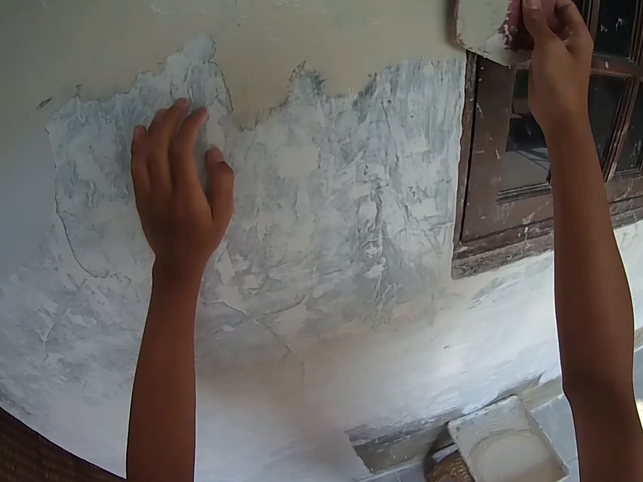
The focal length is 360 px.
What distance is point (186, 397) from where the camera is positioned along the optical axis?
12.24 inches

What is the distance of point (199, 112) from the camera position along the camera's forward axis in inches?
10.56

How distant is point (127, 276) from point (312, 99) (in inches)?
10.55

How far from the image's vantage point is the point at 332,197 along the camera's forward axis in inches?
14.35

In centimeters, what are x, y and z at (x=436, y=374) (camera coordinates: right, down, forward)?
(24.3, 28.7, 70.0)

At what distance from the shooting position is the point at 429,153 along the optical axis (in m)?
0.352

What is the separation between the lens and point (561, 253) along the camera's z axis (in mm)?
265

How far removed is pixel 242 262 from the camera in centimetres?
38.8

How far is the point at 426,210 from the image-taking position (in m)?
0.399

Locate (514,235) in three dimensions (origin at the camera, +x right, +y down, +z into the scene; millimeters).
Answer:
(300, -15, 503)

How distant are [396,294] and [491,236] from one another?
17.6 cm

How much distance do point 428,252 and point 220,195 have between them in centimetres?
27.3

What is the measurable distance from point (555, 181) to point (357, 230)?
216 mm

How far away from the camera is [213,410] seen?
578 mm

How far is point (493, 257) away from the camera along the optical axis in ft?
1.662

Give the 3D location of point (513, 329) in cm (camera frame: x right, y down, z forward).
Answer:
(39.8, 18.2, 65.0)
